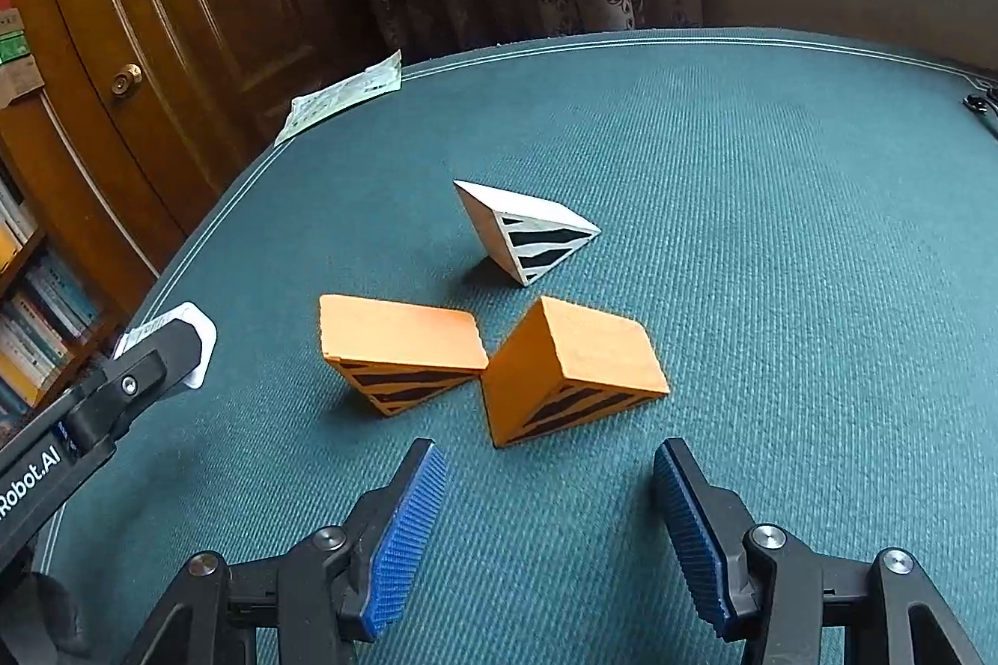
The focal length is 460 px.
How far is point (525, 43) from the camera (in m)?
0.374
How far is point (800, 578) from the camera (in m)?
0.062
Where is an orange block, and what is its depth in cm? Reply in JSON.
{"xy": [572, 363], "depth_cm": 12.3}
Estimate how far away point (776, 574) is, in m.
0.064
